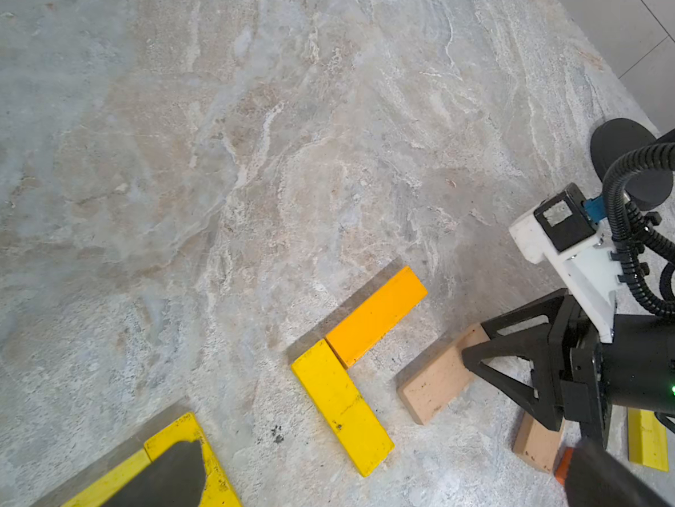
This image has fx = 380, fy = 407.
The extra depth of pixel column 488, row 267 over pixel column 170, row 393 is 7.5 centimetres.
The front-to-back separation from pixel column 9, row 159 back to pixel column 425, row 6 is 13.5 centimetres.
Of pixel column 583, row 492 and pixel column 55, row 187, the one sitting further away is pixel column 55, row 187.
The distance of pixel column 583, row 492 from pixel column 9, row 159 is about 37.2 centimetres.
